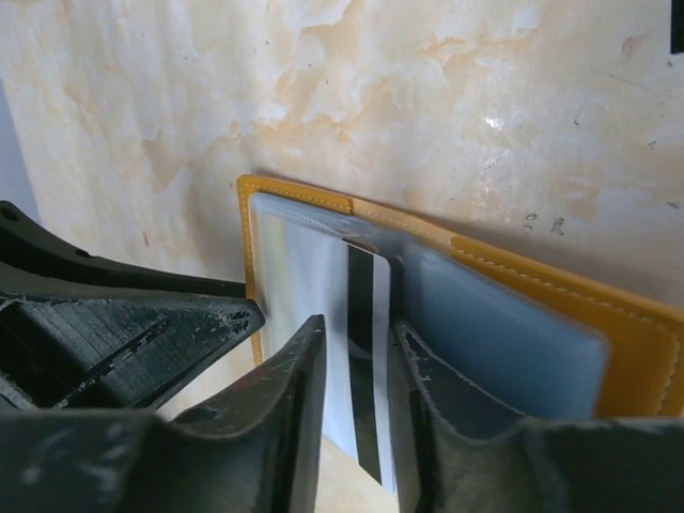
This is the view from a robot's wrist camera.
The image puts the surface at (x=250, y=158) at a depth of 7.4 inches.
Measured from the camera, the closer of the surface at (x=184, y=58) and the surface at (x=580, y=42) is the surface at (x=580, y=42).
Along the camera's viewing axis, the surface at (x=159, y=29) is 8.4 inches out.
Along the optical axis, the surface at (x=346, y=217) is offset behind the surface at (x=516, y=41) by 2.1 inches.
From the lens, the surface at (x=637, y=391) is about 3.8 inches away.
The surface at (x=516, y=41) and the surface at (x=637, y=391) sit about 3.2 inches from each other.
